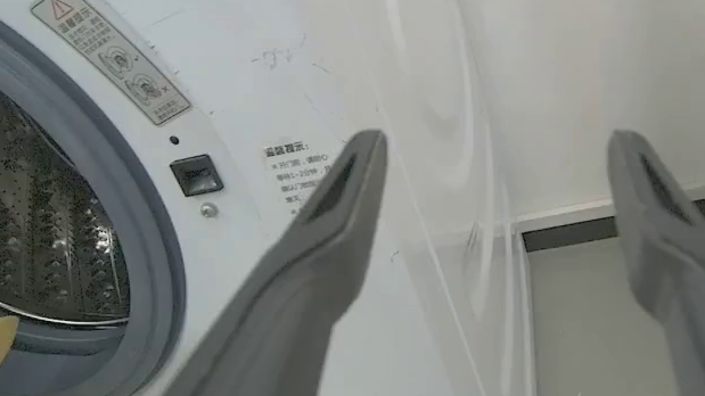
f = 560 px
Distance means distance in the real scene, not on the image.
line length the spot at pixel (25, 163) to the spot at pixel (81, 359)	36.5cm
line length the spot at pixel (531, 390) to the spot at pixel (401, 10)	46.2cm
line length the spot at pixel (564, 220) to the spot at pixel (616, 377)	26.8cm
lens-to-spot at pixel (401, 10) distance	41.1cm
the spot at pixel (81, 359) camera distance	51.8cm
distance camera to the spot at pixel (377, 87)	32.6cm
nearer item, the spot at pixel (531, 390) vs the spot at pixel (564, 220)	The spot at pixel (531, 390)
